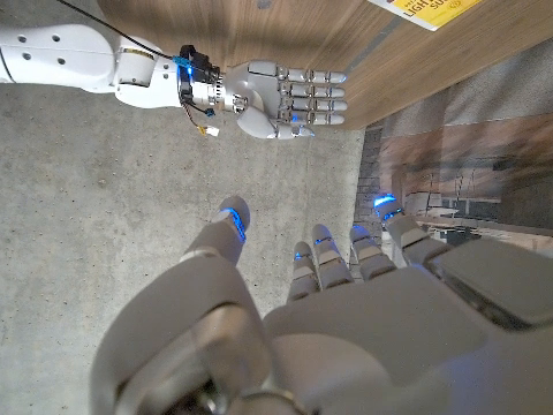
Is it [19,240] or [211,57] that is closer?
[211,57]

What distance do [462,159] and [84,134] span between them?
40.25 inches

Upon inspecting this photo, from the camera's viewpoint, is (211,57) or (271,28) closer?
(271,28)

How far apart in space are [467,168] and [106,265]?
100.9 cm

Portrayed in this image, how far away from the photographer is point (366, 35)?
1.530 feet

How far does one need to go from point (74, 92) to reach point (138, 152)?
9.14 inches

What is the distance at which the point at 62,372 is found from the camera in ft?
2.49

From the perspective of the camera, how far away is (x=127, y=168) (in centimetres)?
80.0

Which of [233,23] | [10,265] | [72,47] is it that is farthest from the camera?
[10,265]

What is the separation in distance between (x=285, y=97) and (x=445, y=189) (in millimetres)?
445

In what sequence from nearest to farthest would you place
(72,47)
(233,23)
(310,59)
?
(72,47) → (233,23) → (310,59)

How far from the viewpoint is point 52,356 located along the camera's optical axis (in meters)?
0.75

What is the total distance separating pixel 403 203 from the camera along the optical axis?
2.492 feet

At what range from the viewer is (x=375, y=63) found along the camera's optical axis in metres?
0.56

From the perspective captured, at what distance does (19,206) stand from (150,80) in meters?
0.68

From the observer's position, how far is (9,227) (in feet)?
2.40

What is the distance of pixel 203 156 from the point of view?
0.85 m

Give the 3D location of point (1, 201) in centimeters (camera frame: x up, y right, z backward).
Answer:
(1.6, -79.1, -72.7)

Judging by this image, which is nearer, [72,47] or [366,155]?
[72,47]

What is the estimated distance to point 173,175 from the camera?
83.2 centimetres

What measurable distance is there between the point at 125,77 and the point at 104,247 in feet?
1.91

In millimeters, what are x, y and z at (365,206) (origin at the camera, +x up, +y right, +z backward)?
(0, 307, -884)

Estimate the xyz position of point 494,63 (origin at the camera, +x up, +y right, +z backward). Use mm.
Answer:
(264, 438, -532)
